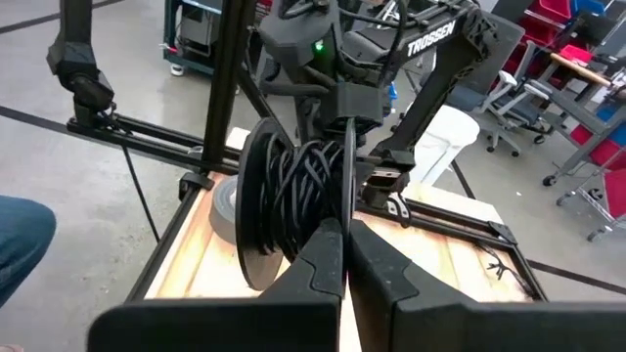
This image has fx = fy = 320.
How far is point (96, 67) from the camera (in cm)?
55.7
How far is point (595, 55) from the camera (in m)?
3.342
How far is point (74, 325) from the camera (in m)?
1.018
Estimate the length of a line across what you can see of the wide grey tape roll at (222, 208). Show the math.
True size ≈ 10.3 cm
Opposite edges: (222, 237), (224, 180)
Size in pixels = √((224 - 222)² + (237 - 180)²) = 57 px
